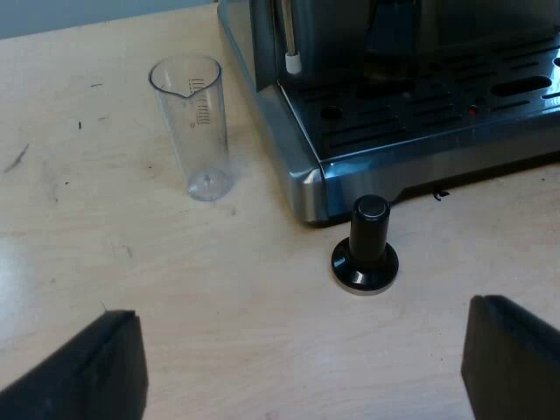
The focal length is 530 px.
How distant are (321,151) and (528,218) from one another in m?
0.177

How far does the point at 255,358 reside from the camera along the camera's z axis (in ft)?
1.162

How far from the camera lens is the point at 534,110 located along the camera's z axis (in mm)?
429

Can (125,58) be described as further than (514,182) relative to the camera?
Yes

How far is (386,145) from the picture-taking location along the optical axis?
15.89 inches

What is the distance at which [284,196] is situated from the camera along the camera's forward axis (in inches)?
17.79

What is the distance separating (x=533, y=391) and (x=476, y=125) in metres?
0.360

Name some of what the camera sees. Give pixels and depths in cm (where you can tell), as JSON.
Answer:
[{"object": "clear measuring glass", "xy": [194, 127]}, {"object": "tamper", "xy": [366, 249], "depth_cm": 36.6}, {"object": "steam wand", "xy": [290, 39], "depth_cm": 41.9}]

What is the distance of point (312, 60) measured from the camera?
454mm

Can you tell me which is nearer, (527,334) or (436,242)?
(527,334)

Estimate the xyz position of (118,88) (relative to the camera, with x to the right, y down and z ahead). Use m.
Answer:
(-0.178, -0.142, 0.564)

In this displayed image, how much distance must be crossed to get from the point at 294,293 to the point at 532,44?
0.330 meters

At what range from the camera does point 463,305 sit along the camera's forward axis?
1.234 feet

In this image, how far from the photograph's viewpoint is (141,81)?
570 millimetres

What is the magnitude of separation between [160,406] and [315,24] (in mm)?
309

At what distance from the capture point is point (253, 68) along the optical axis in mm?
465

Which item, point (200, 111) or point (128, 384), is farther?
point (200, 111)

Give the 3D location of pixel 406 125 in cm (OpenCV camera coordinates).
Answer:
(9.4, -7.7, 42.1)
